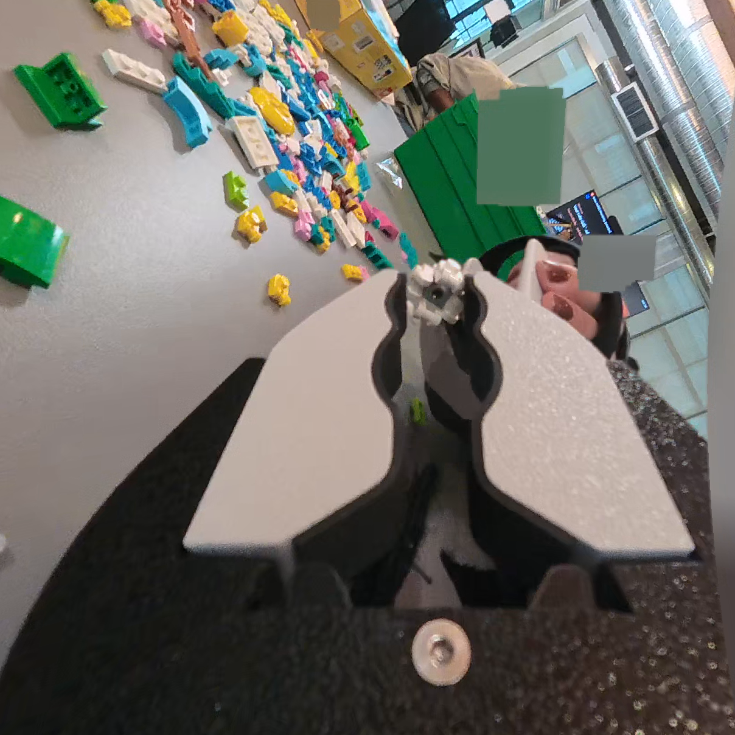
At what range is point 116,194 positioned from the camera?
0.149 meters

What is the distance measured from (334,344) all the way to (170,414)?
0.184 feet

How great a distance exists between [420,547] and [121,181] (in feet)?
0.562

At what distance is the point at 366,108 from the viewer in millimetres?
581

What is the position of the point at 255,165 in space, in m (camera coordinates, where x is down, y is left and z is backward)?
(-0.096, 0.051, -0.228)

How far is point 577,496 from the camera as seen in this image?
6.8 centimetres

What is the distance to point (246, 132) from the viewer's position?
0.229 metres

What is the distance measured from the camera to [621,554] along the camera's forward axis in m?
0.062

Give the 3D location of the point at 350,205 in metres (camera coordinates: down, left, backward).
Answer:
(-0.112, 0.010, -0.325)

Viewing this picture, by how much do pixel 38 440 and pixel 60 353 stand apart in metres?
0.020

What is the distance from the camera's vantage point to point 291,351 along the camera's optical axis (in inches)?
3.94

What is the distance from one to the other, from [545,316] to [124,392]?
9.8 cm

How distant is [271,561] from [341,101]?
18.28 inches

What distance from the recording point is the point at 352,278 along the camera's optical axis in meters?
0.287

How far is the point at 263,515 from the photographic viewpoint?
0.072m

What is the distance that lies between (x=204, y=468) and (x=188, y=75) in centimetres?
19.7

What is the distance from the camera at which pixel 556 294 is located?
0.183 meters

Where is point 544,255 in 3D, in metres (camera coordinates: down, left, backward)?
(-0.049, -0.076, -0.196)
